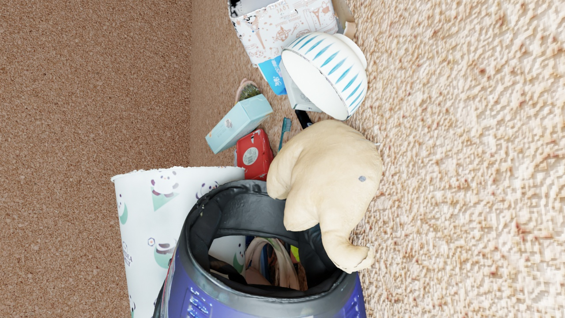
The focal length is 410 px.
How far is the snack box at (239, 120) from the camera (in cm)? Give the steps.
Edge pixels: (210, 148), (266, 97)
True size ≈ 17.0 cm
Size in pixels = √((266 - 210)² + (148 - 97)²) = 76 px
Distance = focal length × true size / size in pixels = 410 × 17.0 / 76 = 91.7 cm
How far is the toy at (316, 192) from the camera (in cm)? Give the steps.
Edge pixels: (339, 120), (340, 269)
True size ≈ 17.2 cm
Size in pixels = √((340 - 339)² + (269 - 120)²) = 149 px
Distance = focal length × true size / size in pixels = 410 × 17.2 / 149 = 47.3 cm
